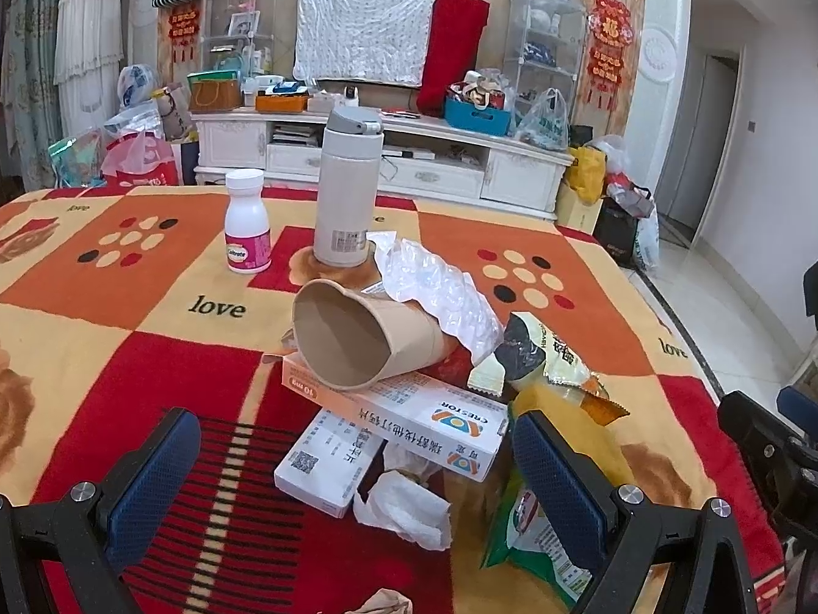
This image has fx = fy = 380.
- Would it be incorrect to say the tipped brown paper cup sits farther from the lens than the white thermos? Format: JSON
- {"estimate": "yes"}
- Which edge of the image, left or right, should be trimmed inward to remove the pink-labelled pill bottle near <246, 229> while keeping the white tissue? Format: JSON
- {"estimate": "left"}
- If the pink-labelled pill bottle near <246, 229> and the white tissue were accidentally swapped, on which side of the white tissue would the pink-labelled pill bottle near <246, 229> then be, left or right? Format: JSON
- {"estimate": "right"}
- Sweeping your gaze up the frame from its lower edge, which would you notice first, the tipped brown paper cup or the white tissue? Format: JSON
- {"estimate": "the white tissue"}
